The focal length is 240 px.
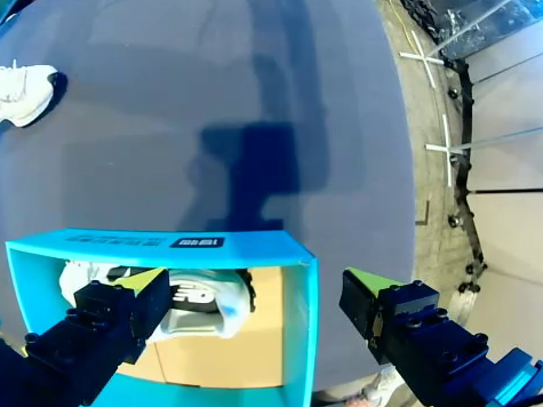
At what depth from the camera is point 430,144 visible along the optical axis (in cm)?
122.3

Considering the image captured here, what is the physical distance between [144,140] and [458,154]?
168.4 centimetres

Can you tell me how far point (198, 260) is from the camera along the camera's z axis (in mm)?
196

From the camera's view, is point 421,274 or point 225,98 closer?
point 225,98

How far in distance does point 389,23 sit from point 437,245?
1496 mm

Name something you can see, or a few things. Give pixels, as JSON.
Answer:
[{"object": "sneaker", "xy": [14, 93]}]

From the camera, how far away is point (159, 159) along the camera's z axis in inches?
12.42

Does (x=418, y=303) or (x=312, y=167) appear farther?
(x=312, y=167)

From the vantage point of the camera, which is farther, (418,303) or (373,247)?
(373,247)

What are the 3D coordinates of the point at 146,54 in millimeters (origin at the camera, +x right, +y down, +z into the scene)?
(-204, -241, 302)

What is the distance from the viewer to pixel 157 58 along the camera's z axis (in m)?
0.30

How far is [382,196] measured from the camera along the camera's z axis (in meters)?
0.36

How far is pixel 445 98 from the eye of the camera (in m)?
1.24

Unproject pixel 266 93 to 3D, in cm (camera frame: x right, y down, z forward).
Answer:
(-0.5, -16.2, 33.0)

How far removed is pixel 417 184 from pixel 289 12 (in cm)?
123.3

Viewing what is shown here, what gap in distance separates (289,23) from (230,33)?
0.10 meters

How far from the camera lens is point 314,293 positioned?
0.668ft

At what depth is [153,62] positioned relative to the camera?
30.5 cm
